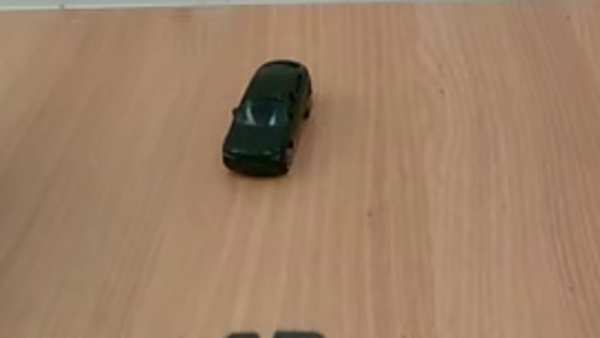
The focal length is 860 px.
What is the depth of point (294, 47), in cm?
44.6
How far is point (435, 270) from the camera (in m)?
0.31
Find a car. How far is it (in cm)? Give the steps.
Pixel: (259, 149)
Edge pixels: (239, 106), (299, 129)
Span in the image = sqrt((299 - 239)^2 + (129 - 106)^2) = 64 px
Physical span ≈ 2.8 cm
Depth = focal length * physical span / span in the image = 860 * 2.8 / 64 = 37.6 cm
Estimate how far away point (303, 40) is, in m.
0.45
